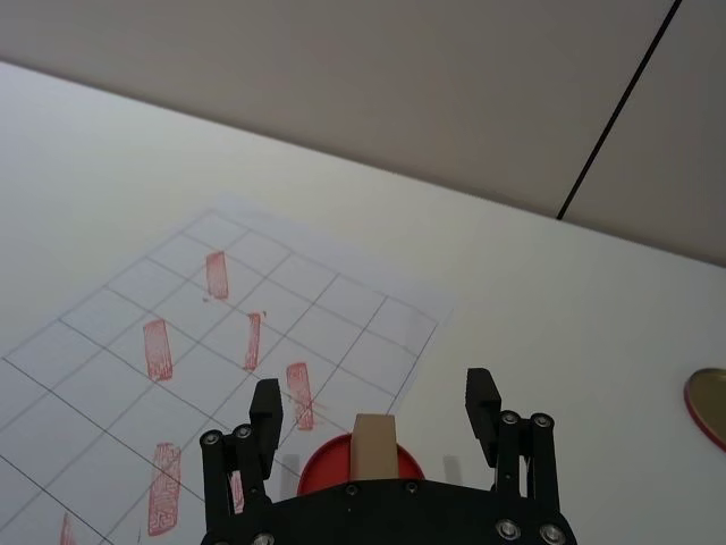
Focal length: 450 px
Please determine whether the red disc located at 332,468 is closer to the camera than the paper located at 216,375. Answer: Yes
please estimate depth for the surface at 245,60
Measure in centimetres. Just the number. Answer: 41.3
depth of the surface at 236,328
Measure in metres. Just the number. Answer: 0.290
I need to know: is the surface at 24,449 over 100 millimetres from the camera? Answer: Yes
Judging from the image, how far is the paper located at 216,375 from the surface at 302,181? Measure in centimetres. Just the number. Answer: 20.2
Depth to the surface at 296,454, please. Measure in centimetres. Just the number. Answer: 24.1
